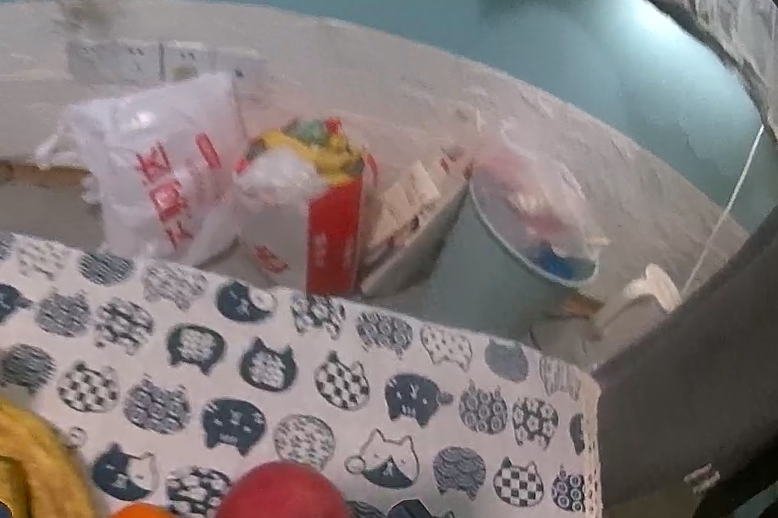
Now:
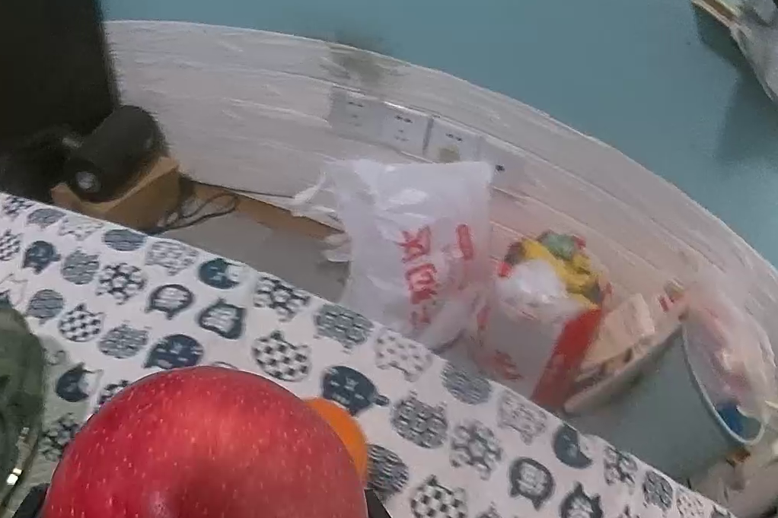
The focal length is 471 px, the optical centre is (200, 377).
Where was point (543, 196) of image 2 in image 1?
[291, 90]
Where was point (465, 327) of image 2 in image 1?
[237, 234]
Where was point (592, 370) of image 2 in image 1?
[380, 247]
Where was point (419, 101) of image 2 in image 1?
[150, 31]
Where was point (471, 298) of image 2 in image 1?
[231, 205]
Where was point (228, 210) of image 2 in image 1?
[5, 180]
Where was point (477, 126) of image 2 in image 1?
[208, 40]
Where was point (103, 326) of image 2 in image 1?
out of view
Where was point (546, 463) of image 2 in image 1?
[211, 326]
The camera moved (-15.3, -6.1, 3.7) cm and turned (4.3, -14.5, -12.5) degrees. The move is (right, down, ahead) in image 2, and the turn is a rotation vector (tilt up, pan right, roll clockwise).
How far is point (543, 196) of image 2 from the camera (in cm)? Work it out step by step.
In image 1: (291, 90)
Lens distortion: too large to triangulate
Depth by eye: about 55.7 cm
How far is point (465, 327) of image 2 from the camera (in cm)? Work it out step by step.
In image 1: (237, 234)
Lens distortion: too large to triangulate
Depth by eye: about 71.2 cm
